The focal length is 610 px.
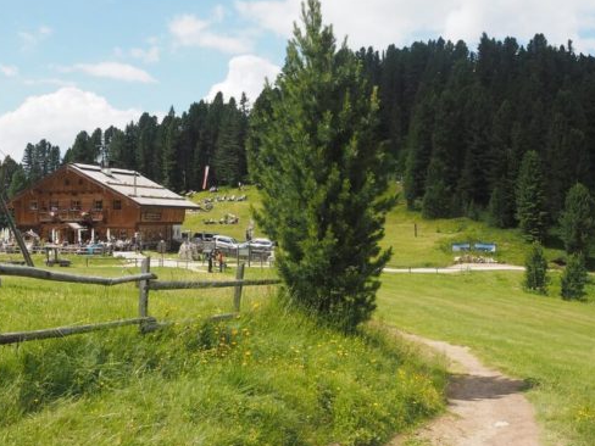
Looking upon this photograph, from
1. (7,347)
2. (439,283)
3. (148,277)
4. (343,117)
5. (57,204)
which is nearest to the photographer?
(7,347)

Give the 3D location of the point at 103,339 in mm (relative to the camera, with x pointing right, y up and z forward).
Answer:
(-2719, -1627, 8410)

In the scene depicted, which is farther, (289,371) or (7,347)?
(289,371)

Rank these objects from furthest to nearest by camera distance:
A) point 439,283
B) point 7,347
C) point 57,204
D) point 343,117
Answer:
point 57,204
point 439,283
point 343,117
point 7,347

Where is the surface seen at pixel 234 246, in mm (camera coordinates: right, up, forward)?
(-5183, -1956, 49851)

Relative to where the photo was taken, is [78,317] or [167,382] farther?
[78,317]

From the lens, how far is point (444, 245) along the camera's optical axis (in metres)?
75.5

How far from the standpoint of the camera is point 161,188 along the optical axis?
70.0 meters

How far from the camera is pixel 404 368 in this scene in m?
12.8

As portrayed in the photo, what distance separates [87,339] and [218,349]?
92.8 inches

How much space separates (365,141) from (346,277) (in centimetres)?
304

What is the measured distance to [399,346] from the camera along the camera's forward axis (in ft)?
48.7

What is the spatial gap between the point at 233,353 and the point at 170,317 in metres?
1.53

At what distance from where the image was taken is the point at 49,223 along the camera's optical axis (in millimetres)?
66472

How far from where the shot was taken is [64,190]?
6606 centimetres

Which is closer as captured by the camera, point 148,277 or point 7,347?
point 7,347

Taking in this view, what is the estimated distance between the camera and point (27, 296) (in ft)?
41.4

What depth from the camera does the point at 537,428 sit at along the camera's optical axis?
11.1 m

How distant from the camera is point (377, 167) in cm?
1367

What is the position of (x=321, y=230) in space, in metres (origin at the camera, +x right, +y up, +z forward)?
(0.51, -0.17, 13.18)

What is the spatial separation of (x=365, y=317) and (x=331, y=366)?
329cm

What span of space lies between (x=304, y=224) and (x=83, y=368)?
6.55 m

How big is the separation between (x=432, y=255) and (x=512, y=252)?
11.5 m
